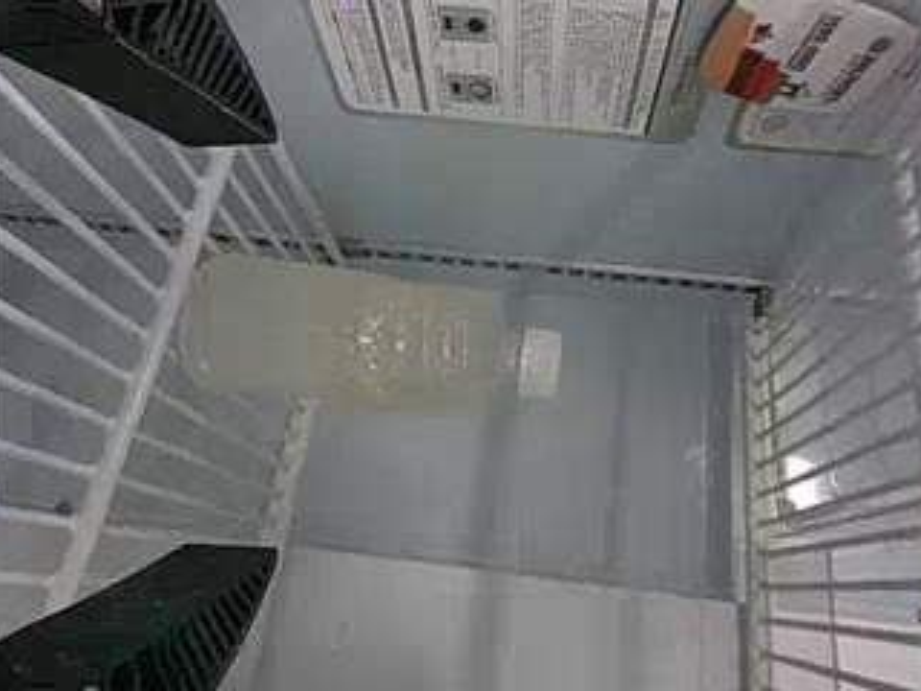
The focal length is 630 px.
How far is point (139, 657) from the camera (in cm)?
12.5
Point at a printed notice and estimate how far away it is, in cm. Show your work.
Position in the image: (513, 67)
Edges: (332, 67), (666, 67)
Size in pixels = 666 - 332 = 334 px
Physical size ≈ 14.1 cm
Depth = focal length * physical size / size in pixels = 630 * 14.1 / 334 = 26.6 cm
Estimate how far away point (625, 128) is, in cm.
28.2
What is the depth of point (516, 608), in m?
0.351
